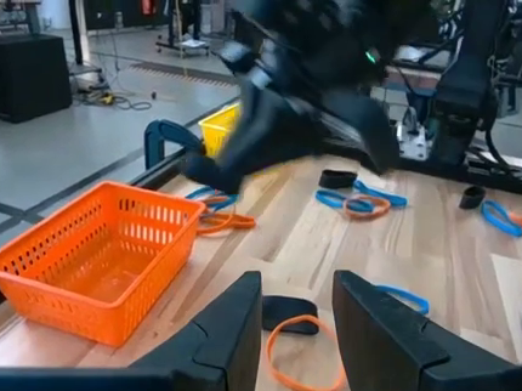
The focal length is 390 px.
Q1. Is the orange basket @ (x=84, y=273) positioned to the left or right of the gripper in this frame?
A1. Left

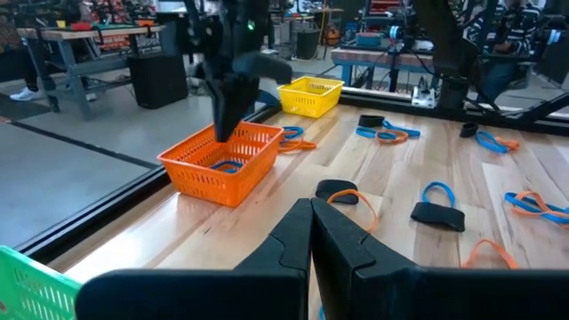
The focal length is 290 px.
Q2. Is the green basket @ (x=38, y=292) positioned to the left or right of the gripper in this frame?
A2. Left

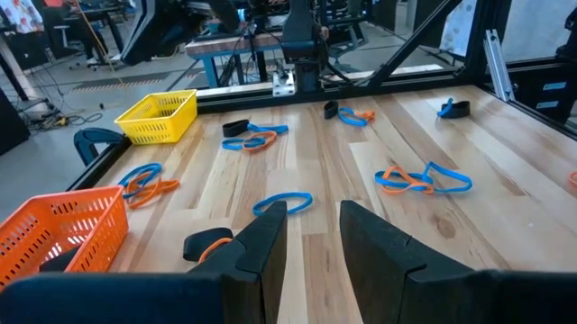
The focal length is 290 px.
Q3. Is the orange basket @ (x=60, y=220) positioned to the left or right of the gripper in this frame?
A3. Left

